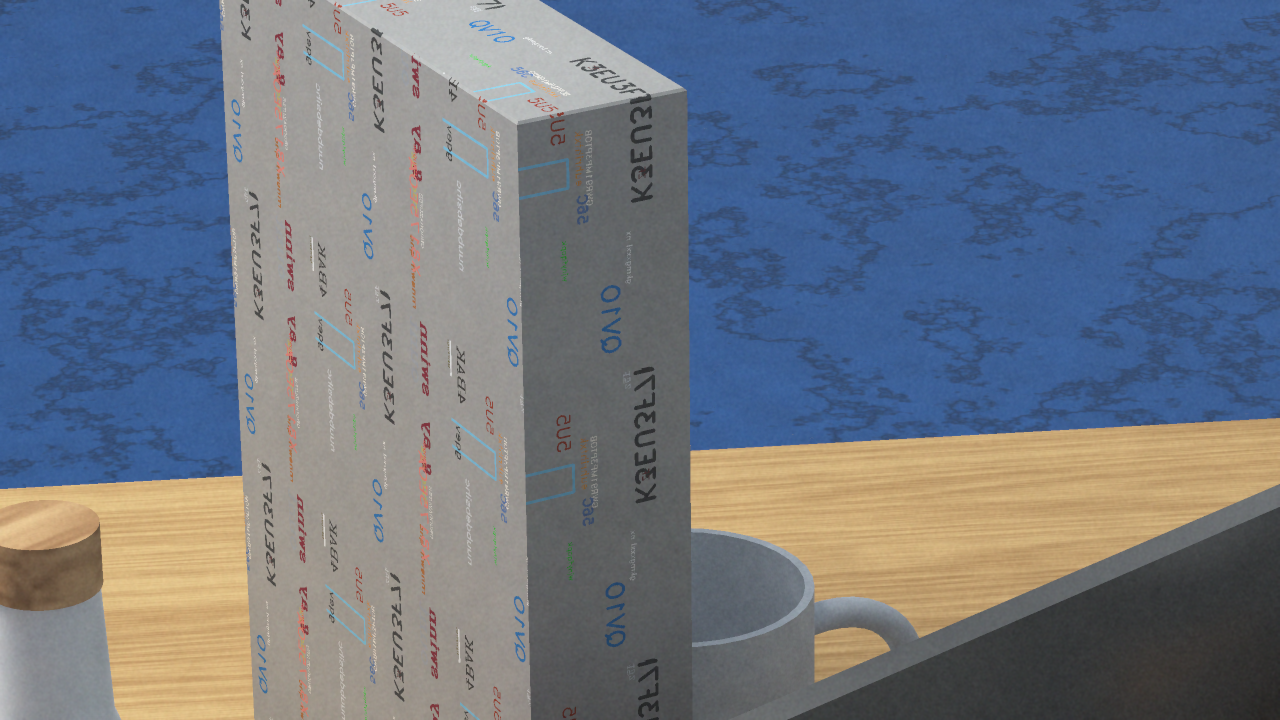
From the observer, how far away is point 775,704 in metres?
1.381

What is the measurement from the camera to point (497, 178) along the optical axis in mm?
1374

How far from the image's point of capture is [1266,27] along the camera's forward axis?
15.206 feet

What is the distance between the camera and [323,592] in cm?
155.1

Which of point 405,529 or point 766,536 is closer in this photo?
point 405,529

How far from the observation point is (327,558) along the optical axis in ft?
5.061

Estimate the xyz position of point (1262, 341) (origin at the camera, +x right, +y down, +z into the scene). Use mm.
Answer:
(502, -15, 3941)

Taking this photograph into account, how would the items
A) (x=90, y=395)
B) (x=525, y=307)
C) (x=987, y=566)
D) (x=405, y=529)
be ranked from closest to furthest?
(x=525, y=307), (x=405, y=529), (x=987, y=566), (x=90, y=395)

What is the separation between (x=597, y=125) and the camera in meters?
1.368

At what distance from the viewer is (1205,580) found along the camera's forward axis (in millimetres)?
1483

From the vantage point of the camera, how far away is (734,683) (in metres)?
1.520

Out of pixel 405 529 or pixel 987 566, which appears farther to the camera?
pixel 987 566

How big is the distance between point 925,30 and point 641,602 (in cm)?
323.9

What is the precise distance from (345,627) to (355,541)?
36 millimetres

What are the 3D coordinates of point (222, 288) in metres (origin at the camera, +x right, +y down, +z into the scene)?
(-0.348, -0.060, 4.070)

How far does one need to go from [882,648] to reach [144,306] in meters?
2.408

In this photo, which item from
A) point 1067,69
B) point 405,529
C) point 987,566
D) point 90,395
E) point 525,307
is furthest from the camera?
point 1067,69

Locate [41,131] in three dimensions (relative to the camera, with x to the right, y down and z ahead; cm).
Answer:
(-54.1, -20.7, 441.7)

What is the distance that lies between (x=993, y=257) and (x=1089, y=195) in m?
0.168

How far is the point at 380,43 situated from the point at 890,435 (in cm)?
237.5

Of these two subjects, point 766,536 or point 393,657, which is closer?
point 393,657

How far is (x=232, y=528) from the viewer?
5.840ft

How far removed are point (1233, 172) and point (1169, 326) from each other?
0.356 meters
